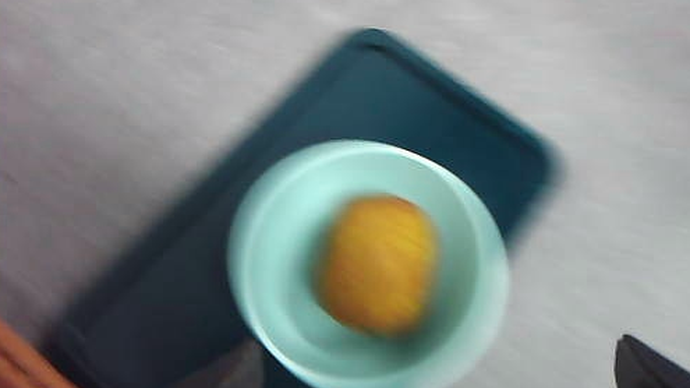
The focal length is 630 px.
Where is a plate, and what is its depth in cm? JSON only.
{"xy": [299, 274], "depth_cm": 33.2}
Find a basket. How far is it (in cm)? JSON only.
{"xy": [27, 385], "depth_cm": 24.9}
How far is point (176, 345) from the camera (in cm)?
31.8
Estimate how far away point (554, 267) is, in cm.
37.1
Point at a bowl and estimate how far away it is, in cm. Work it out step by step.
Pixel: (271, 240)
Edge pixels: (278, 360), (458, 180)
Apparent size = sqrt((458 - 278)**2 + (360 - 180)**2) = 255 px
Physical size ~ 12.3 cm
Distance from the camera = focal length * physical size / apparent size = 630 * 12.3 / 255 = 30.4 cm
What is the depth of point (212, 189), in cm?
35.5
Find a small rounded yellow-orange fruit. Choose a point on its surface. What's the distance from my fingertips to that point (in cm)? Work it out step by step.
Where the fingertips would meet: at (446, 356), depth ~ 12.3 cm
Small rounded yellow-orange fruit: at (377, 264), depth ~ 30.6 cm
Forward = object depth - fingertip depth = 30.6 - 12.3 = 18.3 cm
Right of the fingertips ~ -3.2 cm
Down from the fingertips ~ -0.1 cm
Total distance = sqrt(forward**2 + right**2 + down**2) = sqrt(18.3**2 + (-3.2)**2 + (-0.1)**2) = 18.6 cm
